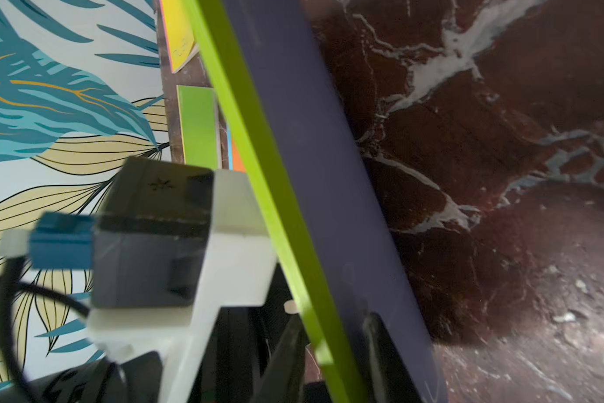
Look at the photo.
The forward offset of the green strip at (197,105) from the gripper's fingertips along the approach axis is 32.2 cm.
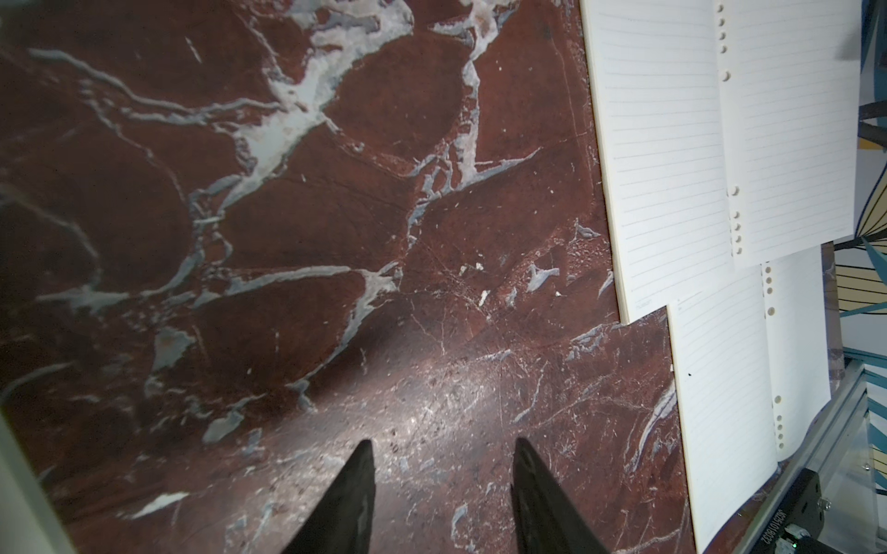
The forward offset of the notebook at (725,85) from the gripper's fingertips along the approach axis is 22.9 cm.
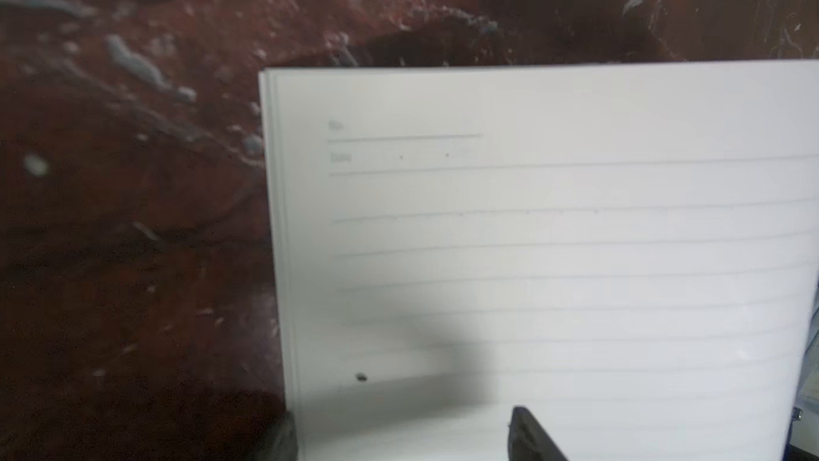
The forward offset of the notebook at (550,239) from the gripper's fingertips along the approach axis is 2.3 cm.
